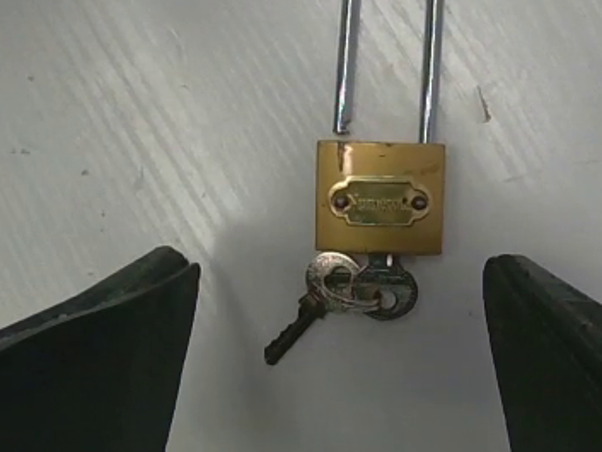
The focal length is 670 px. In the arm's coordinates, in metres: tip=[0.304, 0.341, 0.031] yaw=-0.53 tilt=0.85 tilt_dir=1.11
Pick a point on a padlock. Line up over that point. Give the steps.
Padlock: pixel (377, 188)
Where the gripper would land: (339, 259)
Gap right in the image ≈ 0.009 m
Gap up in the image ≈ 0.016 m
Image right, in the arm's axes = (cos(yaw), sin(yaw)) = (cos(-0.53), sin(-0.53)) = (0.863, -0.506)
Image up, in the arm's axes = (-sin(yaw), cos(yaw)) = (0.506, 0.863)
Move = gap right × image right + gap up × image up = 0.009 × (0.863, -0.506) + 0.016 × (0.506, 0.863) = (0.016, 0.009) m
Target = tip + move = (0.304, 0.341) + (0.016, 0.009) = (0.320, 0.350) m
Distance to move = √(0.016² + 0.009²) = 0.018 m
Already lined up (within 0.02 m)? 0.018 < 0.02, so yes
